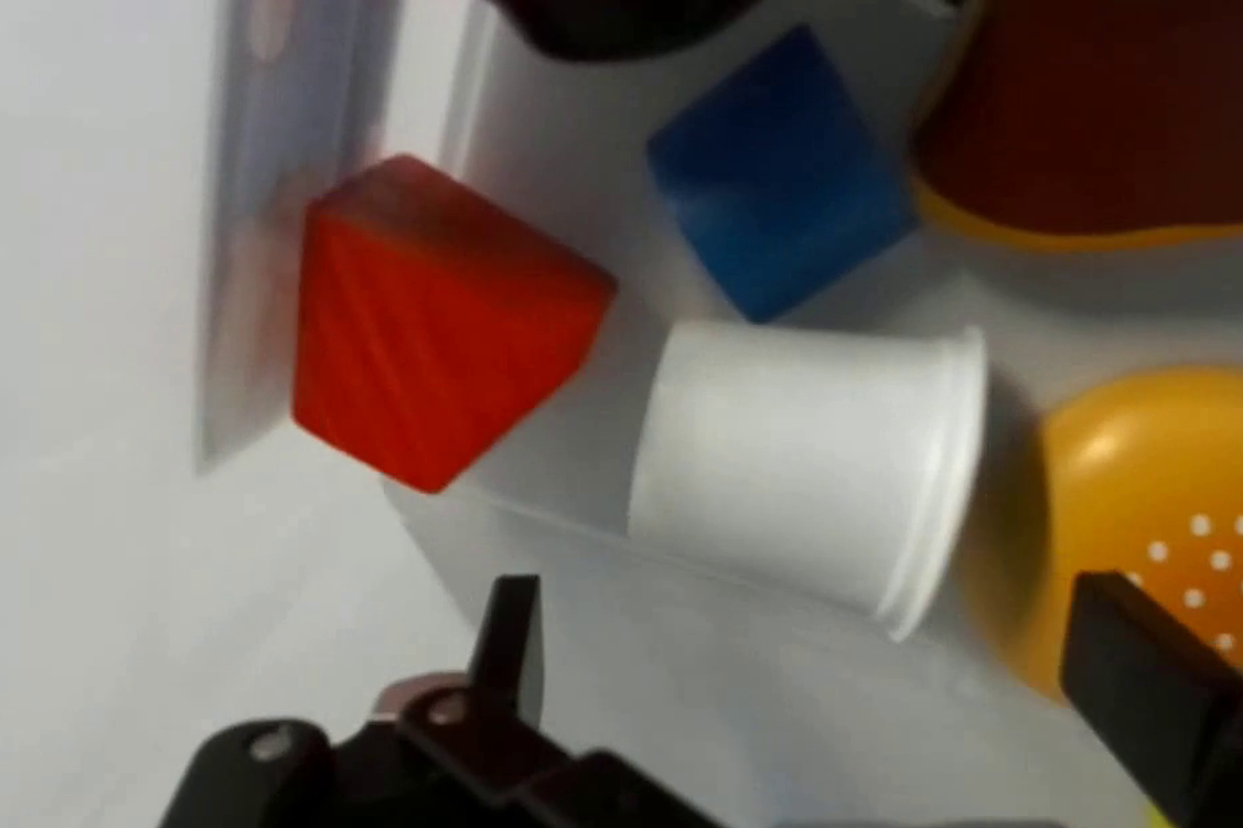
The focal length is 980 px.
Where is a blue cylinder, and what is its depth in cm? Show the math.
Pixel: (777, 176)
Edge pixels: (717, 86), (841, 276)
Span in pixels = √((841 - 717)² + (276 - 86)²) = 227 px
Actual span ≈ 3.3 cm
Depth = focal length × actual span / span in pixels = 980 × 3.3 / 227 = 14.2 cm
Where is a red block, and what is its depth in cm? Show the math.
Pixel: (450, 303)
Edge pixels: (304, 258), (540, 402)
Span in pixels = √((540 - 304)² + (402 - 258)²) = 276 px
Actual span ≈ 3.6 cm
Depth = focal length × actual span / span in pixels = 980 × 3.6 / 276 = 12.8 cm
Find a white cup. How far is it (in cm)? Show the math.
Pixel: (814, 427)
Edge pixels: (647, 412), (970, 493)
Span in pixels = √((970 - 647)² + (493 - 412)²) = 333 px
Actual span ≈ 4.7 cm
Depth = focal length × actual span / span in pixels = 980 × 4.7 / 333 = 13.8 cm
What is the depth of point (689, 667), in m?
0.21
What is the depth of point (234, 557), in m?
0.21
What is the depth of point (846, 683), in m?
0.21
